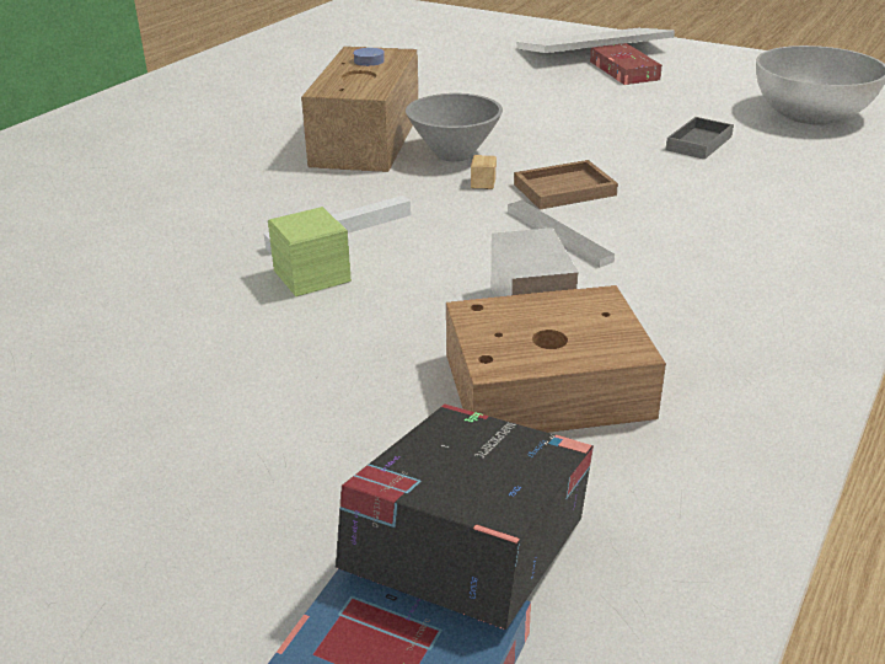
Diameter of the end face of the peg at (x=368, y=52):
0.031 m
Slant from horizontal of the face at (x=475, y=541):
75 deg
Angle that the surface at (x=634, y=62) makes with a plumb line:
89 deg
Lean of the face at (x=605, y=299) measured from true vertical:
90 deg
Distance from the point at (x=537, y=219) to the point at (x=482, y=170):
0.092 m
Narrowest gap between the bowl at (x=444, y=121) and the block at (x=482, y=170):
0.021 m
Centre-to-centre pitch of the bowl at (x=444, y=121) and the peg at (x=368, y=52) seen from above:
0.116 m
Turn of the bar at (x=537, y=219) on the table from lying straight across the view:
56 deg
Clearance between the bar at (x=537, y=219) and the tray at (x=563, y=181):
0.011 m
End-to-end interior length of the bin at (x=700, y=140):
0.066 m
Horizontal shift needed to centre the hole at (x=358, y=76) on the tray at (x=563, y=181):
0.228 m
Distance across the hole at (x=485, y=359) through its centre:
0.009 m
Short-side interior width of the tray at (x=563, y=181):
0.049 m
